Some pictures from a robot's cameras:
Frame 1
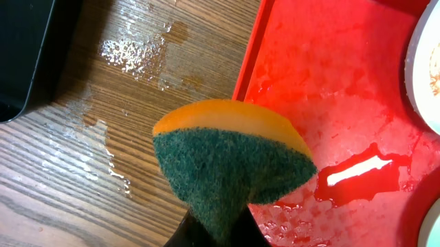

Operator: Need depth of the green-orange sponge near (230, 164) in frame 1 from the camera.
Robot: 72 millimetres
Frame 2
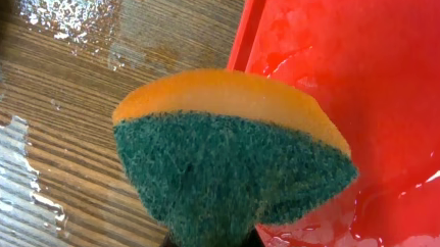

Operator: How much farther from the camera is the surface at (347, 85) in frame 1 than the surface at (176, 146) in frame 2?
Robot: 144 millimetres
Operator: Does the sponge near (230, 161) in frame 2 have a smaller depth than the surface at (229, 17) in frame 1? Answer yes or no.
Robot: Yes
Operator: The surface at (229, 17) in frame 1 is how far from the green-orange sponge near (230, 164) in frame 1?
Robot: 170 millimetres
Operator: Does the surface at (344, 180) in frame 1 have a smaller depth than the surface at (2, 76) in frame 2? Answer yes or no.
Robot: No
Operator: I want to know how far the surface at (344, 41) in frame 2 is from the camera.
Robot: 206 millimetres
